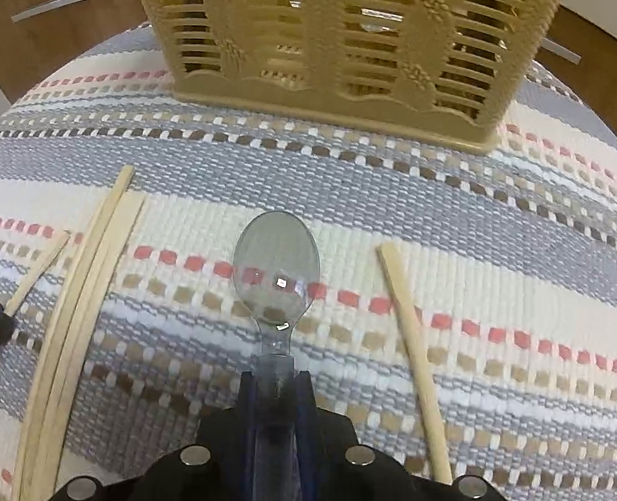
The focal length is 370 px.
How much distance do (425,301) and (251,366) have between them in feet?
0.238

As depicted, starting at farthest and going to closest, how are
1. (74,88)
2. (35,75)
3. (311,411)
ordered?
(35,75)
(74,88)
(311,411)

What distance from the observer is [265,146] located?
0.572 ft

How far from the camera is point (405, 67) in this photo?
0.466 ft

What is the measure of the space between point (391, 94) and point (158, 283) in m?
0.135

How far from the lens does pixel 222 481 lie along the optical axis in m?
0.066

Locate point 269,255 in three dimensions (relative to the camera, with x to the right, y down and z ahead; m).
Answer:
(-0.015, 0.002, 0.141)

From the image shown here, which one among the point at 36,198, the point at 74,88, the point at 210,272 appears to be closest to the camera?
the point at 210,272

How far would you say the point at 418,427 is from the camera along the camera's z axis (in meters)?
0.119

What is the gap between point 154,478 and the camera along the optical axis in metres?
0.060

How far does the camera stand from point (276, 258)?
141mm

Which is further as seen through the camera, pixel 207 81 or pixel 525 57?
pixel 207 81

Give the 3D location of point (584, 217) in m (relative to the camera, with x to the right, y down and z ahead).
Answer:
(0.153, -0.024, 0.160)

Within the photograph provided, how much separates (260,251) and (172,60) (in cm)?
12.1

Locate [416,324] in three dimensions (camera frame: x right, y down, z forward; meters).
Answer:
(0.042, 0.027, 0.134)

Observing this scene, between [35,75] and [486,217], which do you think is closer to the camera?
[486,217]

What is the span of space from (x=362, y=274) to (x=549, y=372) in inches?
3.70

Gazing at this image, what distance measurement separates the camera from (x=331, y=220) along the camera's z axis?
156mm

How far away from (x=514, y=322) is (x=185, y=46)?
7.90 inches

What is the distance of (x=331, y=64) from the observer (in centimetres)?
15.1

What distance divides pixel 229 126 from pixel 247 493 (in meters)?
0.168

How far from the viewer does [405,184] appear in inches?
6.47

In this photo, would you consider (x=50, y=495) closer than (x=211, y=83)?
Yes
